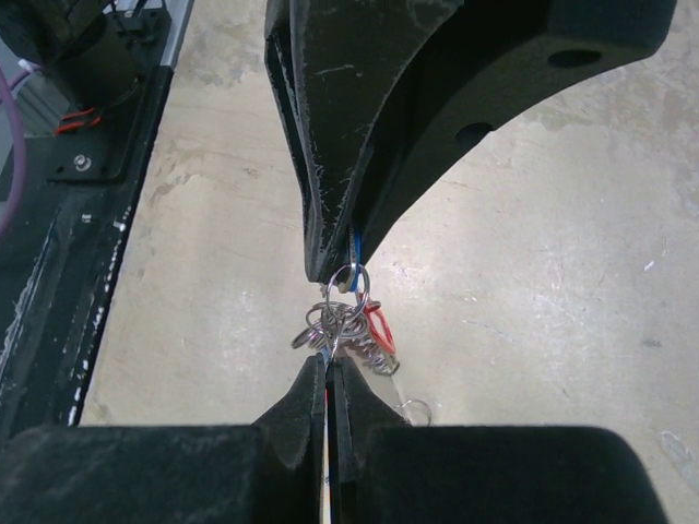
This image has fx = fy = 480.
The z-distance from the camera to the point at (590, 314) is 307 mm.
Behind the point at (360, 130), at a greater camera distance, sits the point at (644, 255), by 218 mm.
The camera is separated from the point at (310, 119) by 97 mm.
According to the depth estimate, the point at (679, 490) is 262 mm from the camera.
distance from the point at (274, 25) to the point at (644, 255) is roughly 299 mm
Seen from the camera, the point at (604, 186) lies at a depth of 344 mm.
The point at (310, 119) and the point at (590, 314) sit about 273 mm from each other.
